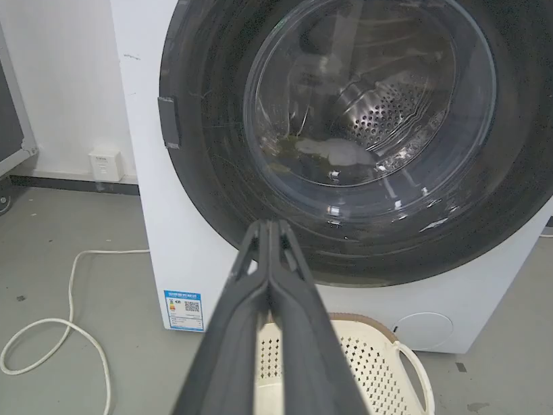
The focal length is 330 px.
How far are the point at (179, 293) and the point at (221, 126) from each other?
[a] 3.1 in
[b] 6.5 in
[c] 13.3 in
[c] 13.3 in
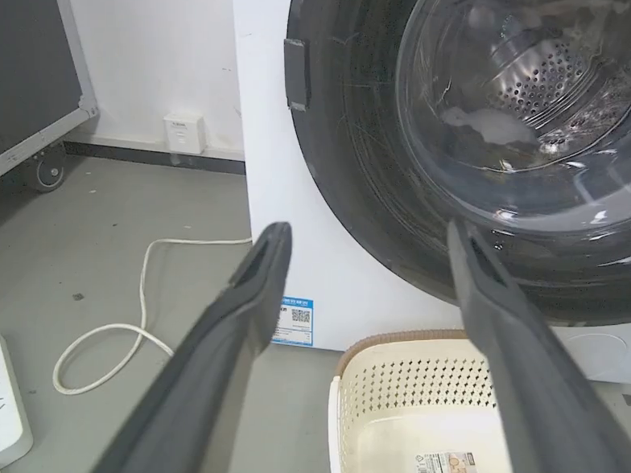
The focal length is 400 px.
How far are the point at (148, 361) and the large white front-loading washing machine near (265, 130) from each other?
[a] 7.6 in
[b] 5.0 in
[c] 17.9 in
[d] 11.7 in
[c] 17.9 in
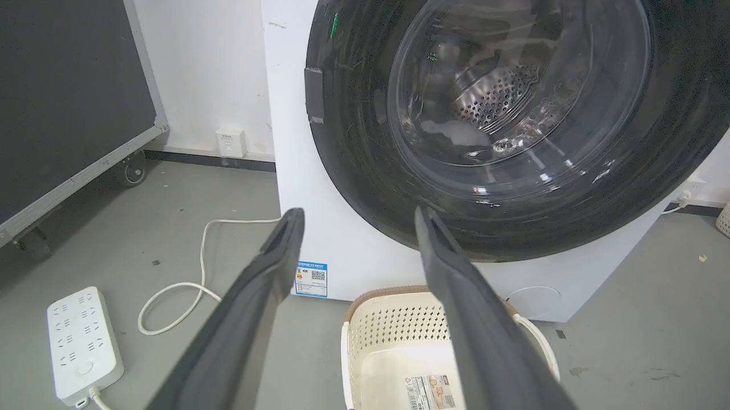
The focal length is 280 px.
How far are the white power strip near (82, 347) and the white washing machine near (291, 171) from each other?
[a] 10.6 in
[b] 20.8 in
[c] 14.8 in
[b] 20.8 in
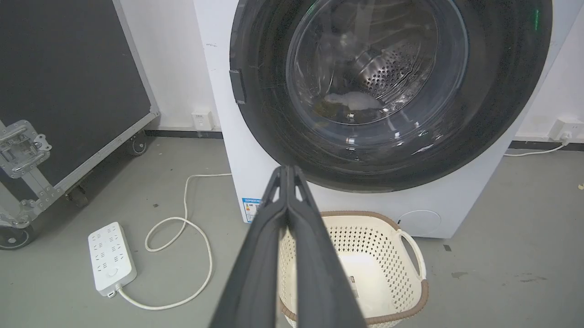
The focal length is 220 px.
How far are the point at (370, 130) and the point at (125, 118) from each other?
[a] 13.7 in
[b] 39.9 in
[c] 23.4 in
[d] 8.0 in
[b] 39.9 in
